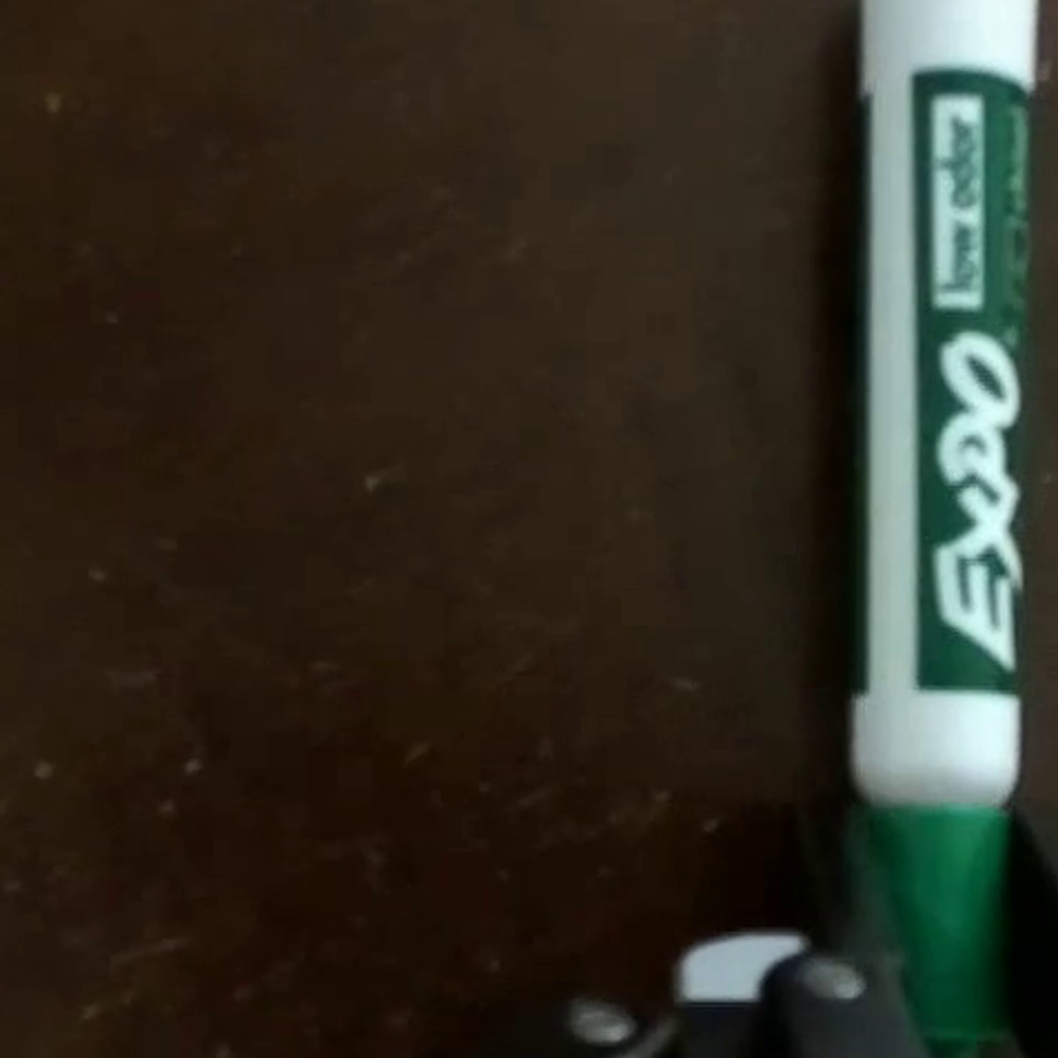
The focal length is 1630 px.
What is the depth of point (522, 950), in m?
0.175
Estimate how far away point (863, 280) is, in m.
0.171
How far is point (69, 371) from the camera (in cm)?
16.9
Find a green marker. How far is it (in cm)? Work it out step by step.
Pixel: (957, 473)
Edge pixels: (858, 500), (1022, 502)
Span in the image = √((1022 - 858)² + (502 - 500)²) = 164 px
True span ≈ 1.7 cm
Distance from the camera = focal length × true span / span in the image = 1630 × 1.7 / 164 = 16.9 cm
